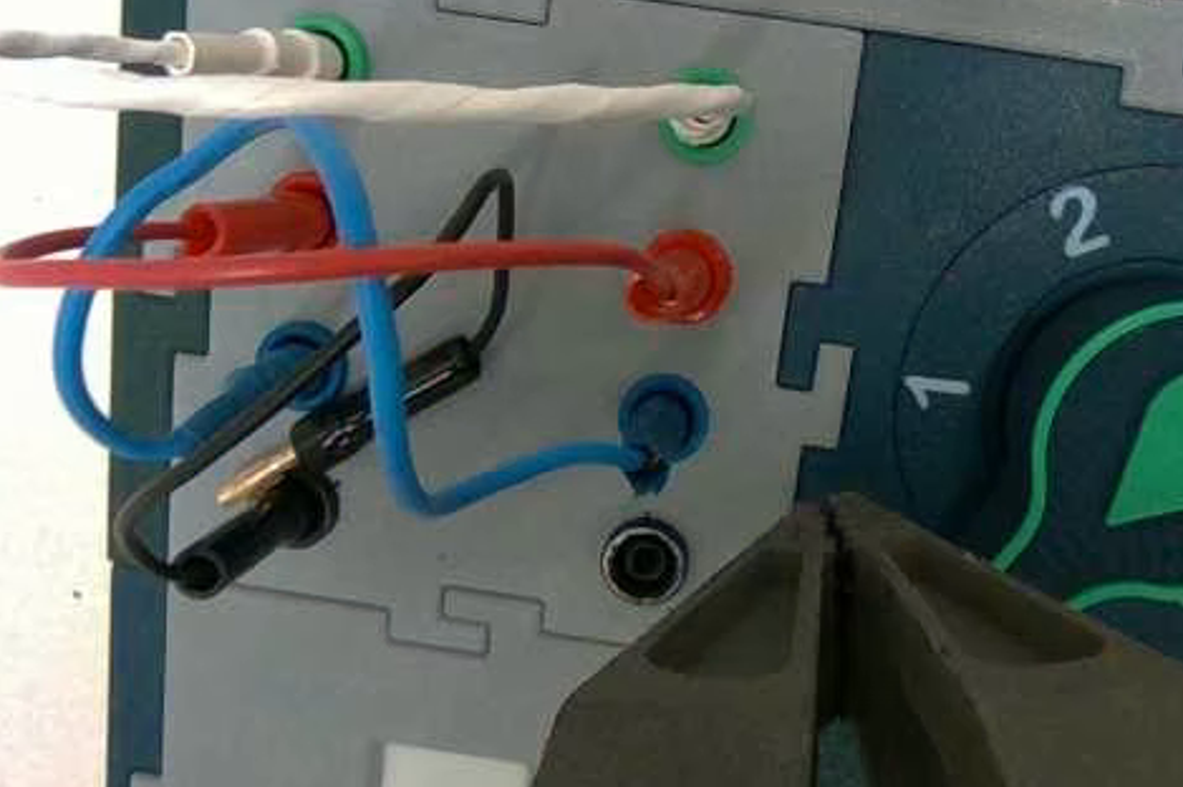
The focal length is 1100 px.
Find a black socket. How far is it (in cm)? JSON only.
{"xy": [641, 561], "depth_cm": 17.2}
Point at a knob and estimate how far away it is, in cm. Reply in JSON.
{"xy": [1176, 452], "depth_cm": 14.4}
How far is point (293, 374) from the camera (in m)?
0.158
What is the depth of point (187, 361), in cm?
16.9
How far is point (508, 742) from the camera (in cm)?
18.1
